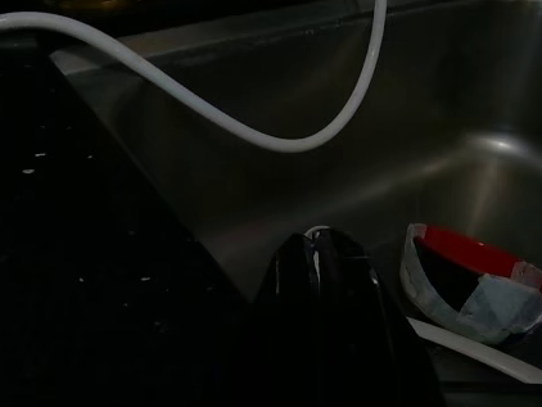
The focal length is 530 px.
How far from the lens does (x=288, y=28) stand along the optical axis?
1.327ft

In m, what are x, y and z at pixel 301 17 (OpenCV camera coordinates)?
(0.024, -0.151, 0.412)

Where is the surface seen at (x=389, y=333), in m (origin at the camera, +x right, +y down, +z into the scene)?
(0.017, 0.019, 0.077)

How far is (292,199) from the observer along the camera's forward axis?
0.48 m

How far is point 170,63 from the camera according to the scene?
0.35 meters

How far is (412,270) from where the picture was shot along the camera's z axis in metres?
0.40

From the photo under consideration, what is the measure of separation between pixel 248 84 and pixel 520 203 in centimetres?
32.7

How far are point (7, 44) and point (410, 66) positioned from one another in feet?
1.17

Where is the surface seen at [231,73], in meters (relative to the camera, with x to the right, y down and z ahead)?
(-0.030, -0.099, 0.387)

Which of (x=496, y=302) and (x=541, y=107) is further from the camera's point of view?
(x=541, y=107)

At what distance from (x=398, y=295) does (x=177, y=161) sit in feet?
0.69

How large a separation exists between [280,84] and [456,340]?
0.24m

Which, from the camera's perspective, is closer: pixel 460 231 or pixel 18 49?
pixel 18 49

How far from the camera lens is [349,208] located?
1.668 ft

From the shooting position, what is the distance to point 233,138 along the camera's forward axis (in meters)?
0.41

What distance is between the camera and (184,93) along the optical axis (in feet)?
1.12

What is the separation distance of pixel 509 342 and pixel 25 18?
39.4cm

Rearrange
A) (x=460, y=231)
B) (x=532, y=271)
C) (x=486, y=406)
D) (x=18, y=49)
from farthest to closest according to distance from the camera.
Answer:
(x=460, y=231)
(x=532, y=271)
(x=486, y=406)
(x=18, y=49)

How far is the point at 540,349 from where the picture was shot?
0.40 metres

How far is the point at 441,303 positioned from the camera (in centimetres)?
38.3

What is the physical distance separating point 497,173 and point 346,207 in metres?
0.19

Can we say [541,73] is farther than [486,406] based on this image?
Yes

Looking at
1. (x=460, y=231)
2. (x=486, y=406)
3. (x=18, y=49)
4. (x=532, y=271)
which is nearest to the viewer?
(x=18, y=49)
